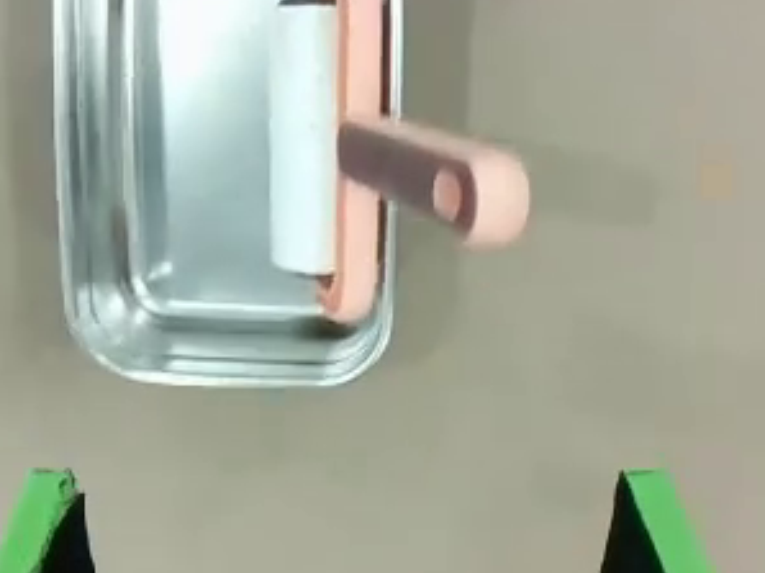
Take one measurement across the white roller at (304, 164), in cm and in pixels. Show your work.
Physical size ≈ 9.9 cm
Edges: (304, 6), (304, 273)
Size in the image = 273 - 6 = 267 px
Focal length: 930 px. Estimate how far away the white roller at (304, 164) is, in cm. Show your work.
Depth = focal length · physical size / size in the image = 930 · 9.9 / 267 = 34.5 cm
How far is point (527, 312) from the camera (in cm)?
39.6
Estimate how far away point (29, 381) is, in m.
0.417
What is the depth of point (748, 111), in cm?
37.0
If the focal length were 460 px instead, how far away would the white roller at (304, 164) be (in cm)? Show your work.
Depth = focal length · physical size / size in the image = 460 · 9.9 / 267 = 17.1 cm
